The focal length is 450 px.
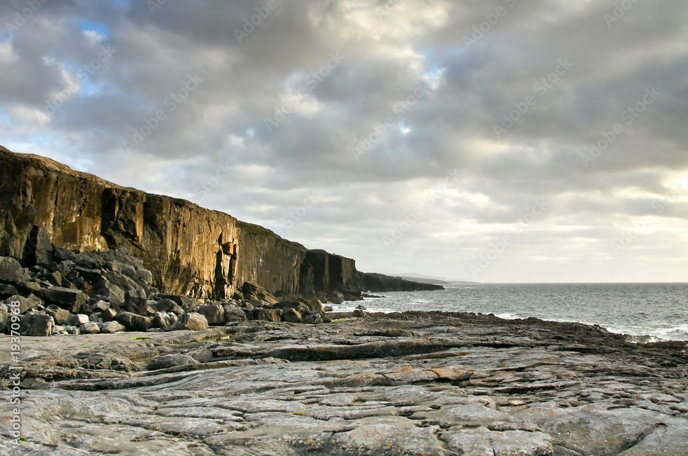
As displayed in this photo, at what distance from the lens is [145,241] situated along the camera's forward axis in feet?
111

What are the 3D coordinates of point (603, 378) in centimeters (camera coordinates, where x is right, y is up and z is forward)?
(559, -324, 974)

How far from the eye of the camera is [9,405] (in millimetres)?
5988

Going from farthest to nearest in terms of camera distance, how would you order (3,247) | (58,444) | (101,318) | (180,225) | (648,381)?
(180,225)
(3,247)
(101,318)
(648,381)
(58,444)

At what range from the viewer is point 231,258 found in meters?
48.3

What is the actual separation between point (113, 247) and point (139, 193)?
4840 mm

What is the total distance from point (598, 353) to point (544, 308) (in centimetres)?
4752

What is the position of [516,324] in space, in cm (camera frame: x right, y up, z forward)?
(937, -524, 2461)

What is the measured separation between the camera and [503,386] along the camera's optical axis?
342 inches

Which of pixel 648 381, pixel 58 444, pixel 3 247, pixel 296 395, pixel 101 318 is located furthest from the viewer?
pixel 3 247

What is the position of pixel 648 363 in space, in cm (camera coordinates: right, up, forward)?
(847, -377, 1259)

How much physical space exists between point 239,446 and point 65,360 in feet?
20.8

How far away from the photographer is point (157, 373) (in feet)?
32.1

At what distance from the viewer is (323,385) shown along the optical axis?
8.51 m

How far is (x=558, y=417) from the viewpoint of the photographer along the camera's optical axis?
663cm

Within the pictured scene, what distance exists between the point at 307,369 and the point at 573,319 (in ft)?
130

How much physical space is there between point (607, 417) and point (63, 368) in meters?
9.68

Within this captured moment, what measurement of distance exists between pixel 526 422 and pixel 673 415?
8.59 feet

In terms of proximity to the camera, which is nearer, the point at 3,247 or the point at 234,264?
the point at 3,247

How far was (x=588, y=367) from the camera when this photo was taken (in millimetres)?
10914

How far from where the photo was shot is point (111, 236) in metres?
31.0

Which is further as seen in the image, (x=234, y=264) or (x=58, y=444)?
(x=234, y=264)

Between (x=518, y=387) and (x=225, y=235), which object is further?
(x=225, y=235)
